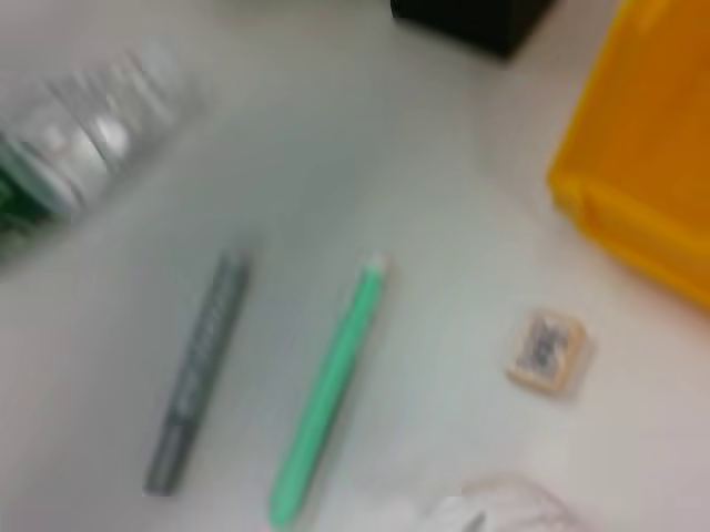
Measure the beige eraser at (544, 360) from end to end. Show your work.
Real size ≈ 3.5 cm
Opposite edges: (532, 387), (565, 316)
Apparent size = √((565 - 532)² + (387 - 316)²) = 78 px
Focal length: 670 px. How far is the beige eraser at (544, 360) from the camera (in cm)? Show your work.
Depth = focal length × real size / apparent size = 670 × 3.5 / 78 = 30.1 cm
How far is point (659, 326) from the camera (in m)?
0.283
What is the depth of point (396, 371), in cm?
29.7
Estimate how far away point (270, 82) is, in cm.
37.6
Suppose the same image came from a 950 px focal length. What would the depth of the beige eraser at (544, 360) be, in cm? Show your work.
Depth = focal length × real size / apparent size = 950 × 3.5 / 78 = 42.6 cm
